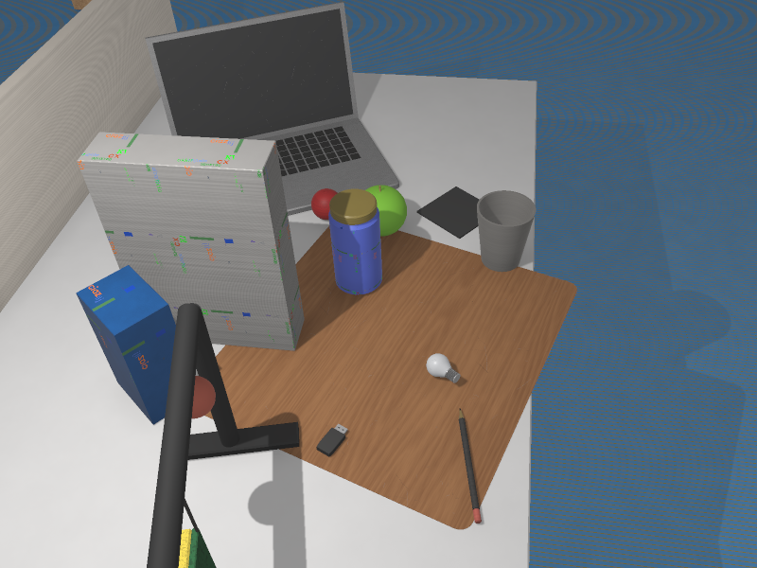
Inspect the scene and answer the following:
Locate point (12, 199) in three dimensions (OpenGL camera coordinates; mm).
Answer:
(-532, 123, -1041)

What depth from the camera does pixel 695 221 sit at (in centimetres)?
210.1

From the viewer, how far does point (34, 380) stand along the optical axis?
93.7 centimetres

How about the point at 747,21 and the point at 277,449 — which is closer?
the point at 277,449

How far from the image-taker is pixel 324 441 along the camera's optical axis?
2.764 ft

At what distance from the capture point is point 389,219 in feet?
3.511

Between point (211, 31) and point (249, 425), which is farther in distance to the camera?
point (211, 31)

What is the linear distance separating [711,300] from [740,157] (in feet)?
2.321

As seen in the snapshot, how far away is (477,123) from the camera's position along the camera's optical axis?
4.405 feet

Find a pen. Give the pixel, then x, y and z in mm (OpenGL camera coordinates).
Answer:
[469, 469], at (103, -209, -809)

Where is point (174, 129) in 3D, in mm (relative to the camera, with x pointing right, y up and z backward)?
(-356, 270, -1251)

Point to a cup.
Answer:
[503, 239]

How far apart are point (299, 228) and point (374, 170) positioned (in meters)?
0.180

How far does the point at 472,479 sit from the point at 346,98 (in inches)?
30.93

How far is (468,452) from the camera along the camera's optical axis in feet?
2.709

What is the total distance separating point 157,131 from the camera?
1365 mm

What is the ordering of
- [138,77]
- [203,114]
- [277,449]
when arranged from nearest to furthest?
[277,449] < [203,114] < [138,77]

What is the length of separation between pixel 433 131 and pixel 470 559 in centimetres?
81.8

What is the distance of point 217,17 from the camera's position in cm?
324.4
